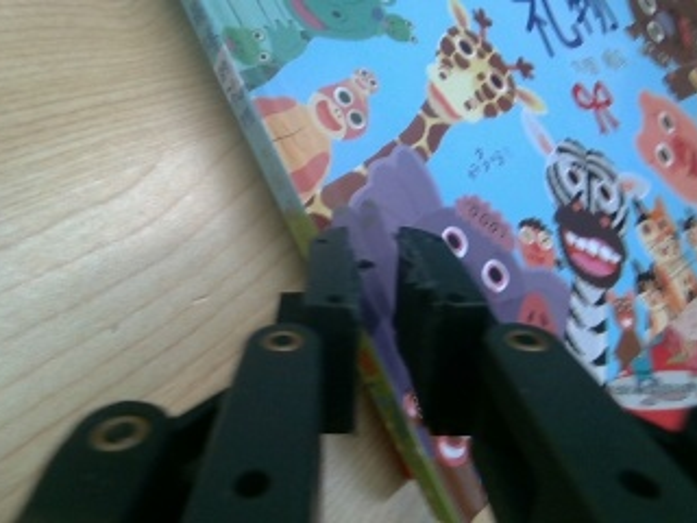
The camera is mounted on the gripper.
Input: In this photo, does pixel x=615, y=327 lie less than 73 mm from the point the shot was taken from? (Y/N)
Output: N
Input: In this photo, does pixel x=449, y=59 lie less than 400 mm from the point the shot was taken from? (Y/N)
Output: Y
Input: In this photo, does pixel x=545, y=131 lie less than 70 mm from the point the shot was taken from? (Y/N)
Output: N
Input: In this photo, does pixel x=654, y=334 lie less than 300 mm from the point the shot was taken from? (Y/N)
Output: Y
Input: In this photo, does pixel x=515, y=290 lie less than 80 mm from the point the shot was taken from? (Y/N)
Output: N
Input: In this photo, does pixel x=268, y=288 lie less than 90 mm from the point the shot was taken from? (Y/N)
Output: N
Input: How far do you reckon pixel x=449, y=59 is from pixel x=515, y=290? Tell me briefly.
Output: As the crow flies, pixel x=449, y=59 to pixel x=515, y=290 is 75 mm.
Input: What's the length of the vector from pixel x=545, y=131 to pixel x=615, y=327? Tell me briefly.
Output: Pixel x=615, y=327 lies at a distance from pixel x=545, y=131 of about 67 mm.
